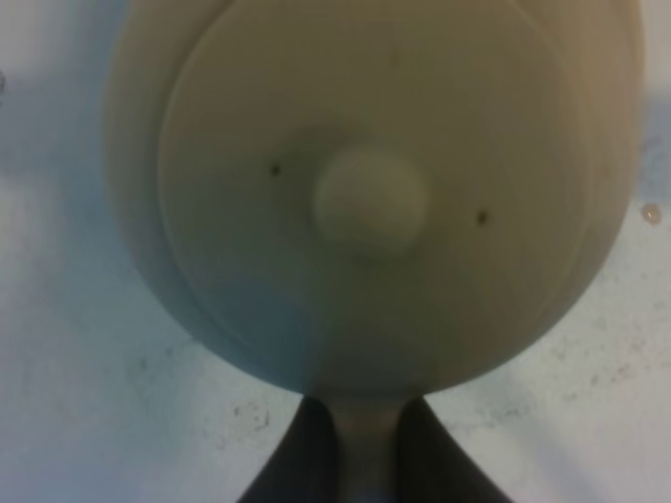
**Question:** Depth-wise, the spot at pixel (209, 434) or the spot at pixel (633, 211): which comes first?
**Answer:** spot at pixel (633, 211)

**Question:** Checking: how far is the spot at pixel (599, 323) from my camera right now (centimetres)? Round it. Digits only.
**Answer:** 19

**Question:** Which one's further back, the spot at pixel (38, 29) or the spot at pixel (58, 386)?
**Answer:** spot at pixel (58, 386)

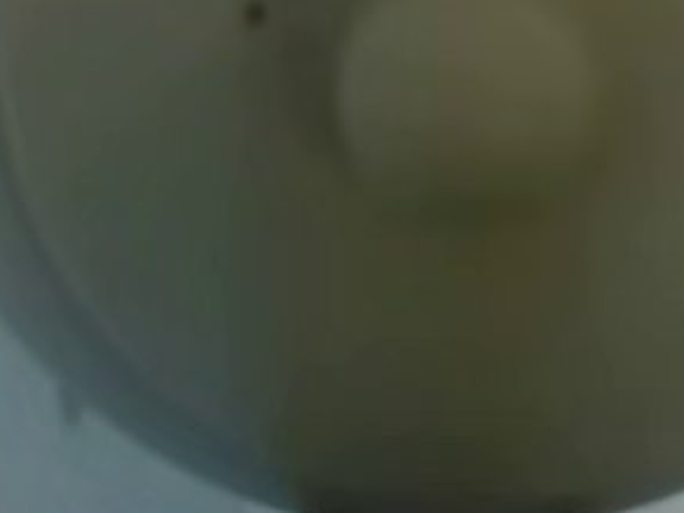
**Question:** Checking: how far is the spot at pixel (24, 467) from my camera right now (centimetres)? Round it. Digits only.
**Answer:** 27

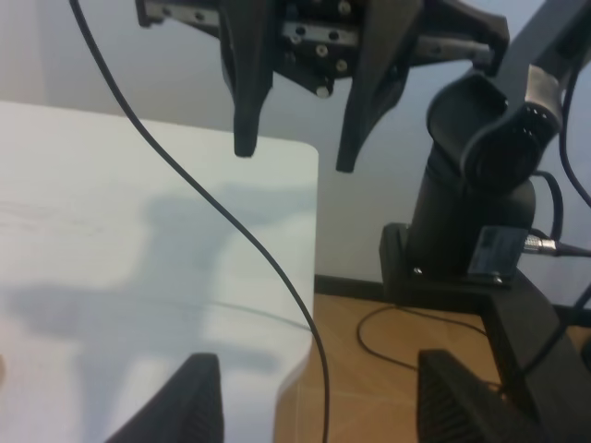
**Question:** Checking: how far is the spot at pixel (558, 264) from my camera right now (centimetres)? Round it. Digits only.
**Answer:** 165

